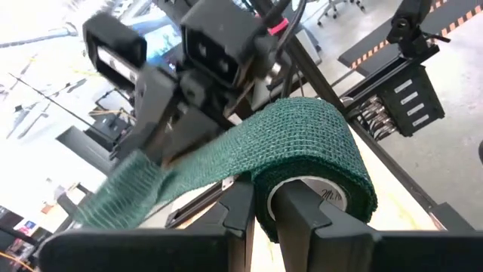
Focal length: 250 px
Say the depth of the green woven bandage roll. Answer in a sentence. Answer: The green woven bandage roll is at a depth of 9.2 centimeters.
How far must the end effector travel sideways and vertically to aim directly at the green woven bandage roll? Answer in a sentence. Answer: Centering the claw on the green woven bandage roll means moving it 0.8 centimeters to the right and 2.2 centimeters up.
